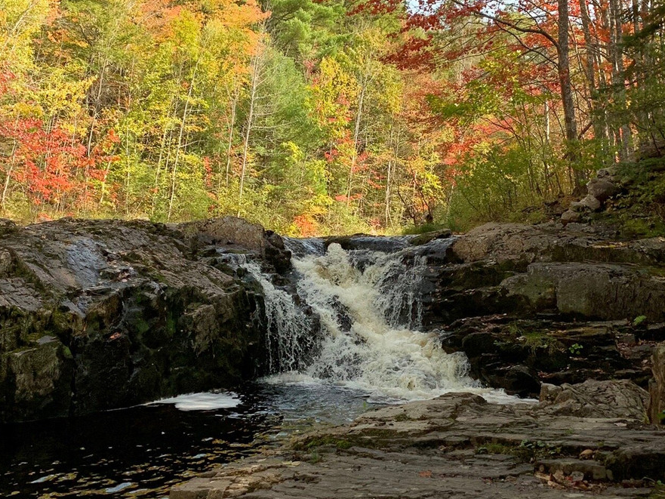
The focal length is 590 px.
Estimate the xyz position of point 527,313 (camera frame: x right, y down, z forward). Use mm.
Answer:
(2934, 968, 8826)

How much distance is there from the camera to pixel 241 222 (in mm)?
12017

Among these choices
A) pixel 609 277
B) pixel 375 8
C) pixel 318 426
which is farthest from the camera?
pixel 375 8

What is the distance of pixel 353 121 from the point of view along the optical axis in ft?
94.7

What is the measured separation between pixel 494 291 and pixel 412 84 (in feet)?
66.9

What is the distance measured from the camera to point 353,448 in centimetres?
393

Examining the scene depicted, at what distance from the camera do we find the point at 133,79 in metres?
22.2

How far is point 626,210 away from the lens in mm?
9919

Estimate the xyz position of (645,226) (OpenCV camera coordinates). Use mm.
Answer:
(5008, -373, 9368)

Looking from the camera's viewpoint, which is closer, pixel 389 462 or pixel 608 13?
pixel 389 462

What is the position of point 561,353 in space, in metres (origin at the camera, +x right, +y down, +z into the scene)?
(3.12, 1.42, 7.95)

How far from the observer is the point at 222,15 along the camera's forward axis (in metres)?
26.3

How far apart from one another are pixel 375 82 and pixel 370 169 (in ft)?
13.2

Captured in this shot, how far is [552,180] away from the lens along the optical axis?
43.4ft

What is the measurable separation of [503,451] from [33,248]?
274 inches

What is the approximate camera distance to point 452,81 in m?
29.0

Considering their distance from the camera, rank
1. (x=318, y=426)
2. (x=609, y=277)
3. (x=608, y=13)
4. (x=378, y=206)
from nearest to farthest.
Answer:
(x=318, y=426) → (x=609, y=277) → (x=608, y=13) → (x=378, y=206)

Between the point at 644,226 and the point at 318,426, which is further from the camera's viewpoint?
the point at 644,226

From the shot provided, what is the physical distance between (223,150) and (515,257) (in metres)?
16.5

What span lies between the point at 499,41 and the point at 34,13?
38.6 feet

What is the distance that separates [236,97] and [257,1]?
8.74m

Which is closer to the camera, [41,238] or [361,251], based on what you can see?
[41,238]

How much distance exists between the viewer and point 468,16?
39.1 feet
